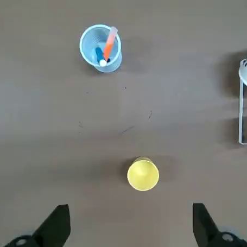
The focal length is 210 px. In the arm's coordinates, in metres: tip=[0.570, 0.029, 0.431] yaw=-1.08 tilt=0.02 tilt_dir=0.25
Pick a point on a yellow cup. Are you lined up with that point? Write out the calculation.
Yellow cup: at (143, 174)
Spot straight below the gripper: (141, 136)
Offset right in the image ≈ 0.006 m
Offset up in the image ≈ -0.089 m
Image right, in the arm's axes = (cos(yaw), sin(yaw)) = (cos(-1.08), sin(-1.08)) = (0.471, -0.882)
Image up, in the arm's axes = (-sin(yaw), cos(yaw)) = (0.882, 0.471)
Move = offset right × image right + offset up × image up = 0.006 × (0.471, -0.882) + (-0.089) × (0.882, 0.471) = (-0.076, -0.047) m
Goal = tip + move = (0.570, 0.029) + (-0.076, -0.047) = (0.494, -0.018) m
Length of the move = √((-0.076)² + (-0.047)²) = 0.089 m
Lined up (within 0.02 m)? 0.089 ≥ 0.02, so no
